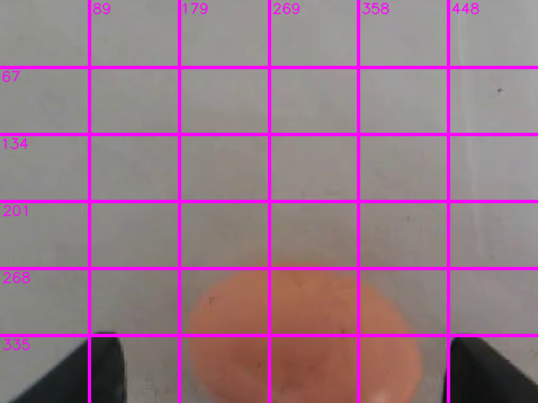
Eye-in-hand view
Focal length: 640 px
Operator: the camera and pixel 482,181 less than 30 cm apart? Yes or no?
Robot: yes
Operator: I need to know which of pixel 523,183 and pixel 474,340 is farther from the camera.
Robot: pixel 523,183
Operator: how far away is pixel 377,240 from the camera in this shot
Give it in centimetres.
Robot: 18.5
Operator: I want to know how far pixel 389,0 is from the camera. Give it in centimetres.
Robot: 18.2
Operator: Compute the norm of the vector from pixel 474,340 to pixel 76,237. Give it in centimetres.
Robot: 11.3
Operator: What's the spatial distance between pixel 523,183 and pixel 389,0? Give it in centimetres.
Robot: 6.6
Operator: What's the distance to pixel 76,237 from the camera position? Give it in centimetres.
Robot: 18.1
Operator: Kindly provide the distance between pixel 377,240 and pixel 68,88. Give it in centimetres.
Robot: 9.5
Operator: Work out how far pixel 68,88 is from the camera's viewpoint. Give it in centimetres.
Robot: 17.8
